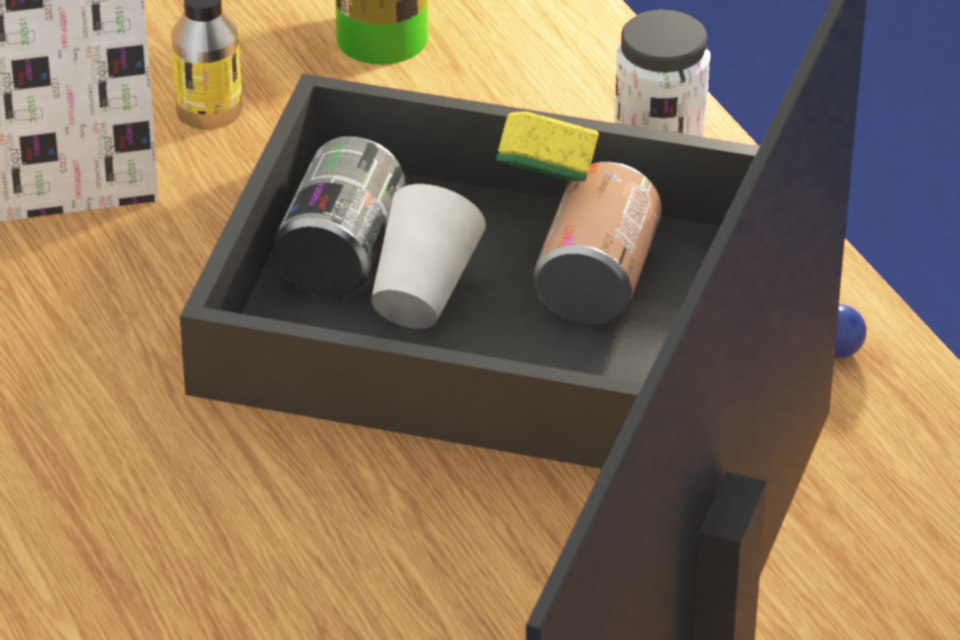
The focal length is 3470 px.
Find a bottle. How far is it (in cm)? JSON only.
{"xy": [206, 66], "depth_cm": 271.0}
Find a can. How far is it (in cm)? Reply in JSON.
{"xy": [598, 244], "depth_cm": 252.0}
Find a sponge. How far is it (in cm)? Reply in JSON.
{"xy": [547, 146], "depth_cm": 253.1}
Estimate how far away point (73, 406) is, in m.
2.498
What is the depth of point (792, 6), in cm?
422.1
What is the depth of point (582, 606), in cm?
174.8
